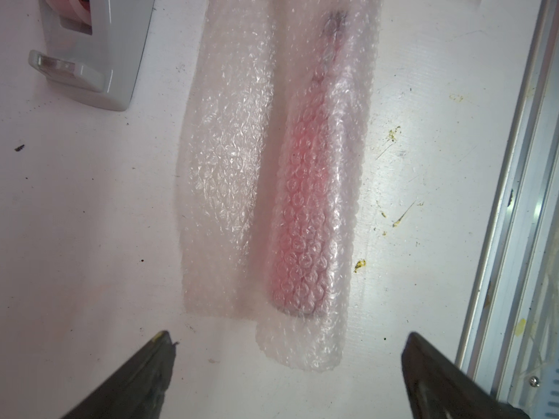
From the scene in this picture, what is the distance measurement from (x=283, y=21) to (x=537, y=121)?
258 mm

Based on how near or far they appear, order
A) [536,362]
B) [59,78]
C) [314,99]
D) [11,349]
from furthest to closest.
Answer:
[536,362] → [11,349] → [59,78] → [314,99]

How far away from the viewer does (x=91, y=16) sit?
0.18m

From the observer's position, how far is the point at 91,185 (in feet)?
0.69

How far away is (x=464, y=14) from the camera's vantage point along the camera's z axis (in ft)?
0.72

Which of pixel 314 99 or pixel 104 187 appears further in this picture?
pixel 104 187

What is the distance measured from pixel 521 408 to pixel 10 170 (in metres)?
0.52

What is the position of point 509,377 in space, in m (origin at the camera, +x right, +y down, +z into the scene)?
(0.232, 0.158, 0.239)

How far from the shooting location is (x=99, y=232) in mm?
214

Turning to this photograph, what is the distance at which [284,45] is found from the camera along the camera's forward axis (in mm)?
214

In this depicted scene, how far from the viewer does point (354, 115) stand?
16.3 cm

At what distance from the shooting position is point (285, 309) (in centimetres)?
17.1

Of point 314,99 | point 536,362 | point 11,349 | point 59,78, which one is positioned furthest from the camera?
point 536,362

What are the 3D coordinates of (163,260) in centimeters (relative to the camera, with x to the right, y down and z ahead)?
(-10.3, 4.2, 21.8)

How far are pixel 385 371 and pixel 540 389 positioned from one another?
0.16 meters

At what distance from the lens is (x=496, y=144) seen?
0.23m

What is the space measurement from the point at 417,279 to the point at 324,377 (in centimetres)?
12.5

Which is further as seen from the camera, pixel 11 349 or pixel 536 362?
pixel 536 362

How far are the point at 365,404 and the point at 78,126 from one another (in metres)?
0.35

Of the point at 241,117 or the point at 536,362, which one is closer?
the point at 241,117

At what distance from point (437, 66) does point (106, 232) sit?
33.1cm

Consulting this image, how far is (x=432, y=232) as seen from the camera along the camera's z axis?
0.23 metres

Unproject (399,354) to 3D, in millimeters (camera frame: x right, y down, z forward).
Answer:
(117, 132, 233)
